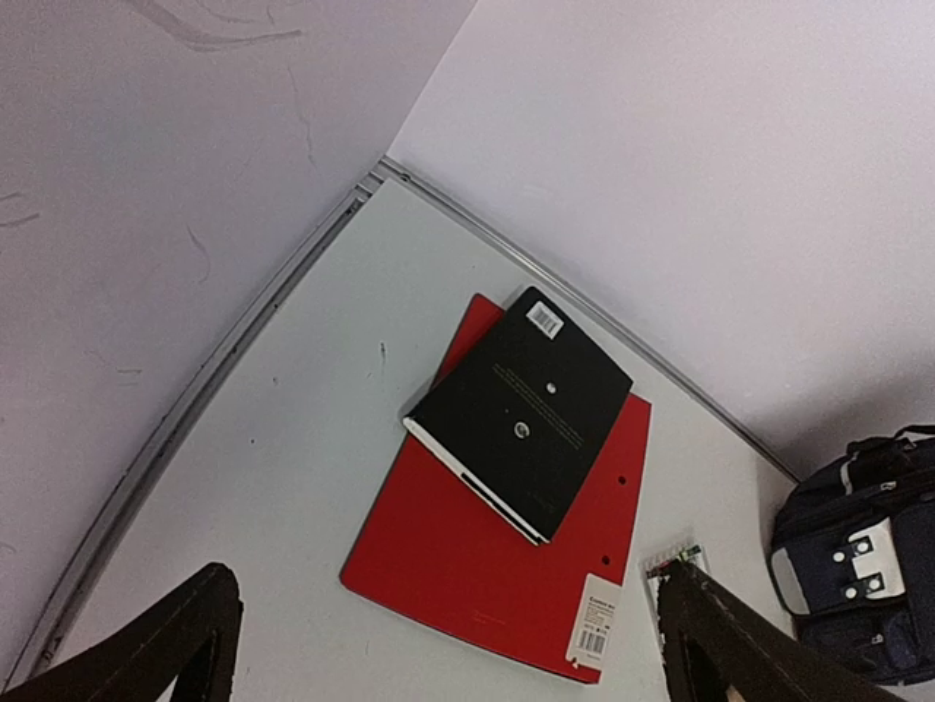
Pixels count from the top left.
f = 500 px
Calling sorted(objects, key=lambda o: o.y) on pixel coordinates with y pointing down, which is first, the black book located at (520, 417) or the red book located at (436, 556)? the black book
If the photo is trimmed a little at a time from the top, which of the red book located at (436, 556) or the black book located at (520, 417) gets cut off first? the black book
Which way should the gripper move sideways to back away from the black book located at (520, 417), left or right, from the camera's view? left
